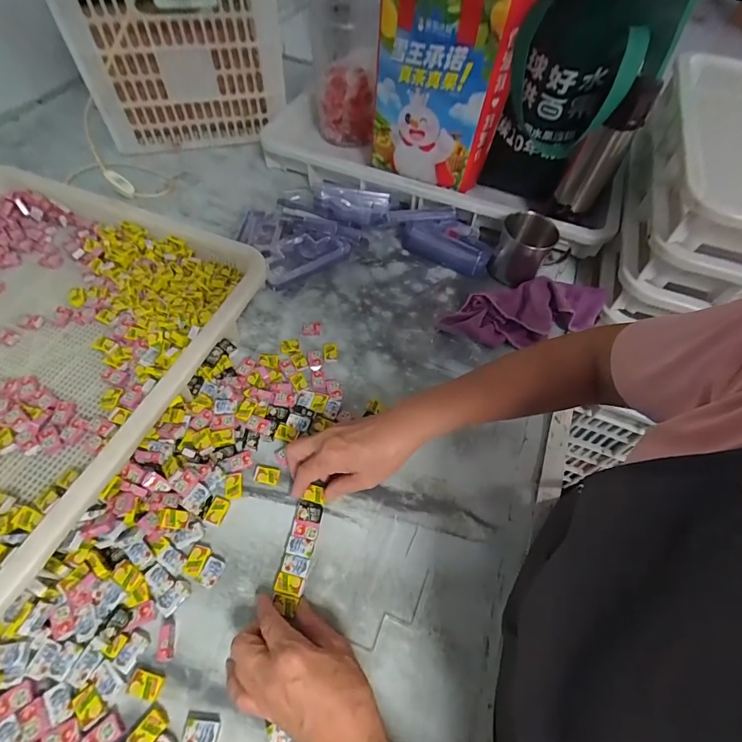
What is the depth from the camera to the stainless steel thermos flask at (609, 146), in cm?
53.6
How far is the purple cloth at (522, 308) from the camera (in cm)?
58.0
